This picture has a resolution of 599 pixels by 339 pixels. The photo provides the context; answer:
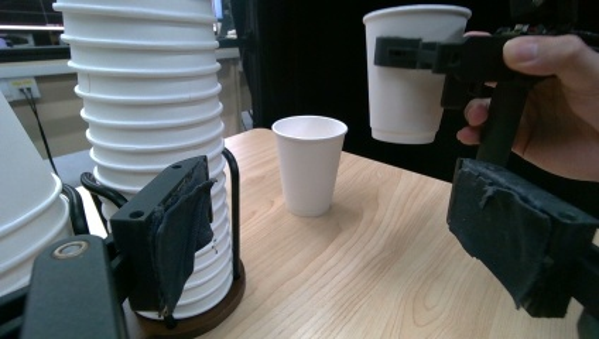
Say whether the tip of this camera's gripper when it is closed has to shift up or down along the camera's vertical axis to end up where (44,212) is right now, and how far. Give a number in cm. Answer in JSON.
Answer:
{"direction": "down", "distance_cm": 1.9}

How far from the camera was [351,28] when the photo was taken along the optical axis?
121.6 centimetres

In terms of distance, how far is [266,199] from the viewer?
42.4 centimetres

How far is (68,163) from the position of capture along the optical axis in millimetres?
1397

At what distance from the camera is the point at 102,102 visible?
0.17 metres

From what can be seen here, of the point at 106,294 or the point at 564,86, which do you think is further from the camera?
the point at 564,86

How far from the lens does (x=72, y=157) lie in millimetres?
1407

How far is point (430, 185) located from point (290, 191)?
8.88 inches

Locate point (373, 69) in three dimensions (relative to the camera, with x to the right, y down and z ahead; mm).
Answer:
(64, -86, 263)

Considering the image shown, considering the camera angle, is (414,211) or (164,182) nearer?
(164,182)

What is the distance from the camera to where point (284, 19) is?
1.53m

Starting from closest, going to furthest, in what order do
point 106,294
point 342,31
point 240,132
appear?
point 106,294 → point 342,31 → point 240,132

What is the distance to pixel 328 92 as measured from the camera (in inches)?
56.28

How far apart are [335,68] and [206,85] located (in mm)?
1243

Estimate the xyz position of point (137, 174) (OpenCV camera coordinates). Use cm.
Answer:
(-9.7, 0.3, 18.3)

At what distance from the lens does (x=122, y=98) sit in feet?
0.54

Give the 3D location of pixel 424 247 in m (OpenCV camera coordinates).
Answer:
(0.136, 0.085, 0.333)

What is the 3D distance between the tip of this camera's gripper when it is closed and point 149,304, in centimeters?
6.7

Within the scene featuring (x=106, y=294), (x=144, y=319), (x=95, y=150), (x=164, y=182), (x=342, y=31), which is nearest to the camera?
(x=106, y=294)

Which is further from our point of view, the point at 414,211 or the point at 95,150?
the point at 414,211

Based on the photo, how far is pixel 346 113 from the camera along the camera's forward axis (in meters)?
1.35

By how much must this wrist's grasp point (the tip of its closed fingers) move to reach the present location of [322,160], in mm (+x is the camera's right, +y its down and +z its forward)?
(17, -13, 235)

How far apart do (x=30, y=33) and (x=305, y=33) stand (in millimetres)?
1281

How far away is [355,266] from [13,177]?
269 millimetres

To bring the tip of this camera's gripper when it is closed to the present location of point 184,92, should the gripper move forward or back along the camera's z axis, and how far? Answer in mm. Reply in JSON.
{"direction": "forward", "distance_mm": 66}

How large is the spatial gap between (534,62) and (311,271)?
0.790 feet

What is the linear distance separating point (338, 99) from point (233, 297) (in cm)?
122.2
